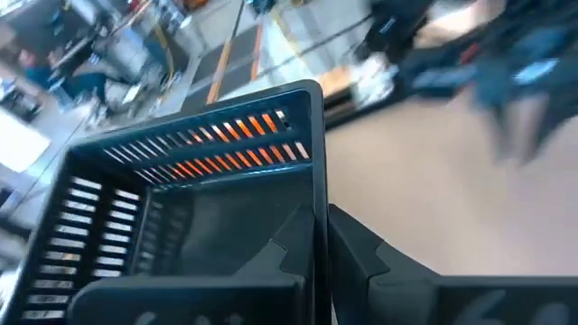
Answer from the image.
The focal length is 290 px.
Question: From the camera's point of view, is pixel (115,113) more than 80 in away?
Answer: yes

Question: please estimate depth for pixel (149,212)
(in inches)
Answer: about 8 in

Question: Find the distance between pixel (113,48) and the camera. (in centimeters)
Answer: about 336 cm

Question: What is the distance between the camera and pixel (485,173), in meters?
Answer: about 0.30 m

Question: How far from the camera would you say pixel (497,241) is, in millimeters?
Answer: about 257 mm

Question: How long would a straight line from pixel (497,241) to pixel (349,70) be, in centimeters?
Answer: about 34 cm

